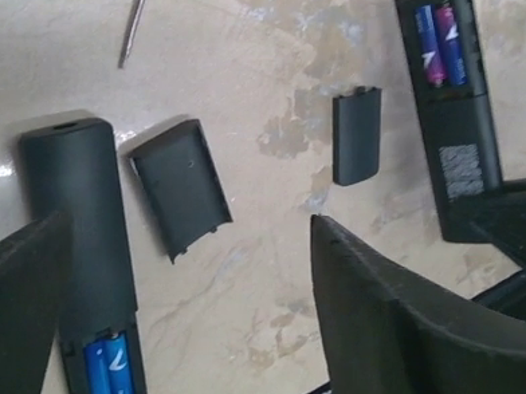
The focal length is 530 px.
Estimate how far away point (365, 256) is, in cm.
10.8
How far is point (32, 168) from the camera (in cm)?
20.3
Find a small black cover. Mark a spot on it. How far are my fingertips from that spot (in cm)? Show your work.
Where the fingertips would meet: at (189, 223), depth ≈ 14.8 cm
Small black cover: at (175, 166), depth ≈ 24.6 cm
Forward = object depth - fingertip depth = 24.6 - 14.8 = 9.8 cm
Right of the fingertips ≈ -1.2 cm
Down from the fingertips ≈ -1.0 cm
Distance = √(forward² + right² + down²) = √(9.8² + (-1.2)² + (-1.0)²) = 9.9 cm
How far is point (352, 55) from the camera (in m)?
0.309
